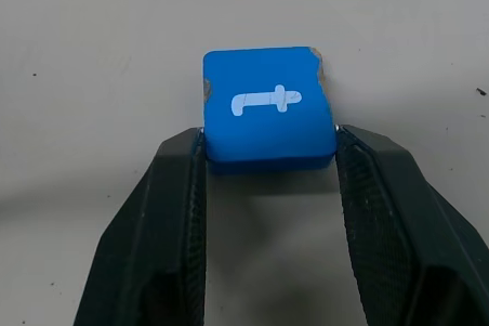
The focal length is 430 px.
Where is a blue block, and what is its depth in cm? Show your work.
Pixel: (267, 109)
Endpoints: (204, 113), (329, 106)
Span in pixels = √((329 − 204)² + (113 − 106)²) = 125 px
Physical span ≈ 2.9 cm
Distance = focal length × physical span ÷ span in pixels = 430 × 2.9 ÷ 125 = 10.0 cm
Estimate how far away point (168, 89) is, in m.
0.116
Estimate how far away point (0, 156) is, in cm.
10.6
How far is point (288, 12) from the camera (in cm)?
12.8
